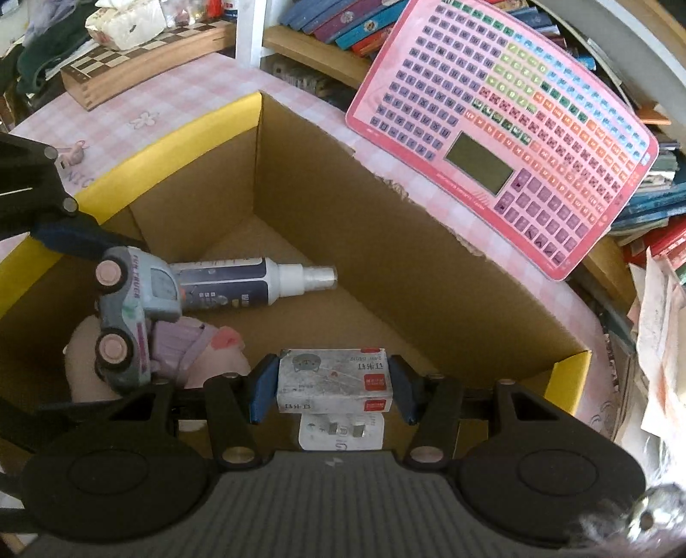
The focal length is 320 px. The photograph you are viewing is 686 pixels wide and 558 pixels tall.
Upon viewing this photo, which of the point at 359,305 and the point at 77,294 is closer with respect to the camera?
the point at 77,294

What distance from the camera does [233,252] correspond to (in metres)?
0.245

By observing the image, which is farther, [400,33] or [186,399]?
[400,33]

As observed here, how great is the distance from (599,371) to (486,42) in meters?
0.383

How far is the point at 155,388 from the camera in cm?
8.1

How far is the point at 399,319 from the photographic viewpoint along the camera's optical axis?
219 mm

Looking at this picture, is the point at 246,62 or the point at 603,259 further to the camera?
the point at 246,62

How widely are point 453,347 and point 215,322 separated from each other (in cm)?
16.4

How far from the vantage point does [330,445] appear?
0.141 metres

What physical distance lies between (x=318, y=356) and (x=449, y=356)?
106 mm

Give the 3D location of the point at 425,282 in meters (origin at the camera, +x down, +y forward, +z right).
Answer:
(-0.002, 0.176, 0.053)

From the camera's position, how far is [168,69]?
362mm

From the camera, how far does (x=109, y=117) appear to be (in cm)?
29.7

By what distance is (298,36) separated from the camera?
0.390 meters

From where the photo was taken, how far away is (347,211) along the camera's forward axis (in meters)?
0.181

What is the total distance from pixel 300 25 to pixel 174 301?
49.1 centimetres

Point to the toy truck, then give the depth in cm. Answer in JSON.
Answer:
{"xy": [129, 318], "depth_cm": 10.0}

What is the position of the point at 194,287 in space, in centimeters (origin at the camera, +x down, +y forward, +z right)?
(0.1, 19.0, -8.6)
